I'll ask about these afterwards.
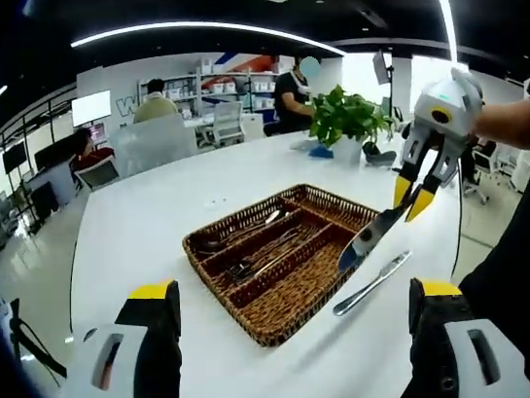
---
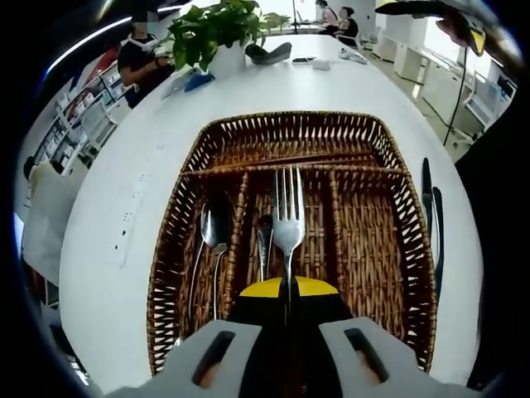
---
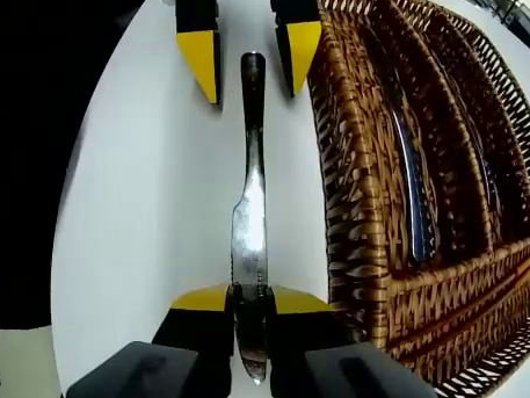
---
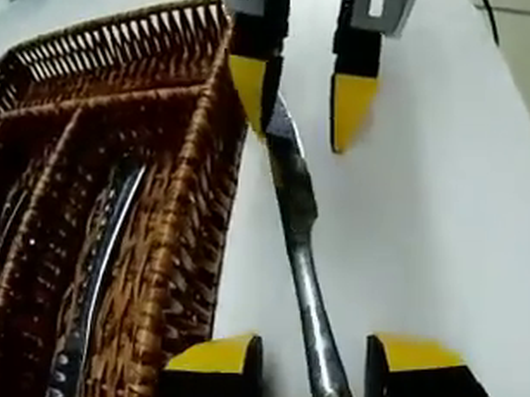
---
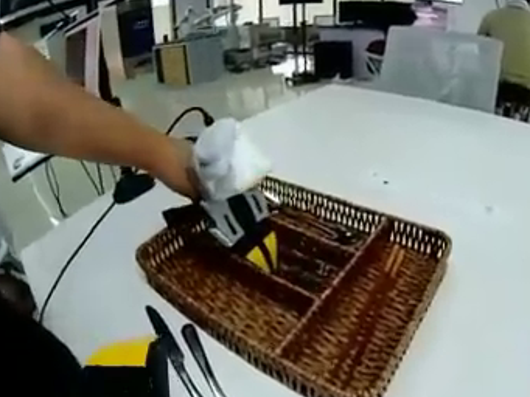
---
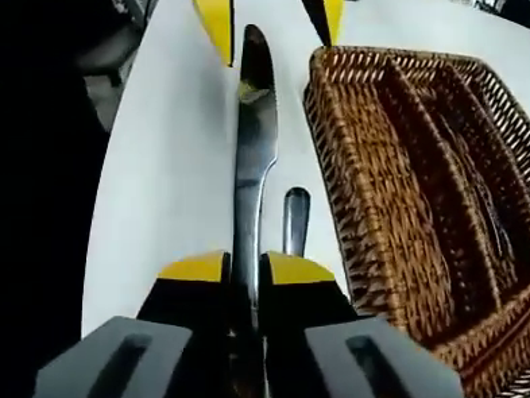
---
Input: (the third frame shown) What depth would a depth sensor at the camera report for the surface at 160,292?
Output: That's 0.119 m.
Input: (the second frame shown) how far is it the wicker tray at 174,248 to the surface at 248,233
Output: roughly 0.086 m
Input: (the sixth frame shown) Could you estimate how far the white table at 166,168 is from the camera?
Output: I'd say 0.214 m.
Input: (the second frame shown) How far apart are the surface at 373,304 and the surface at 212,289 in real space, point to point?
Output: Straight line: 0.160 m.
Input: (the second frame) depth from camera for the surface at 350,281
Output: 0.147 m, roughly.
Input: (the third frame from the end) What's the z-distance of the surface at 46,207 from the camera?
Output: It's about 0.161 m away.
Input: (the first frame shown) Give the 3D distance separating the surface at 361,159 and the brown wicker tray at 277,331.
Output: Around 0.873 m, point to point.
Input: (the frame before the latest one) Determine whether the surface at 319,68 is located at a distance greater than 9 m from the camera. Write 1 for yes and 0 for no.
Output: 0
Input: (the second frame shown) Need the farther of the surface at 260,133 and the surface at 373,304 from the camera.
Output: It would be the surface at 260,133.
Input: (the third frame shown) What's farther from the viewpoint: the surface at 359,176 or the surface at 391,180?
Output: The surface at 391,180, it's more distant.
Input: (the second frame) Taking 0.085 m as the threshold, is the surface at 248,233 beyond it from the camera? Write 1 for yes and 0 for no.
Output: 1
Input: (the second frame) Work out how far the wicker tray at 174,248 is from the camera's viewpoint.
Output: About 0.159 m from the camera.
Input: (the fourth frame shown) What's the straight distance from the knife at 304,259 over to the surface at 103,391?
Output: They're about 0.116 m apart.
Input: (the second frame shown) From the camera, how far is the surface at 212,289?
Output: Roughly 0.154 m from the viewpoint.
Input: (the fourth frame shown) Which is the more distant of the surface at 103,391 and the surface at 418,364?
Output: the surface at 103,391
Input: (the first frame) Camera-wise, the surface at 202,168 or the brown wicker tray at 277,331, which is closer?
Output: The brown wicker tray at 277,331 sits closer.
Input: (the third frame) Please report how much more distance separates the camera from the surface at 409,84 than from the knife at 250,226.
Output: I'd say 0.031 m.
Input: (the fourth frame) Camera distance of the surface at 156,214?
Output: It's roughly 0.188 m from the lens.
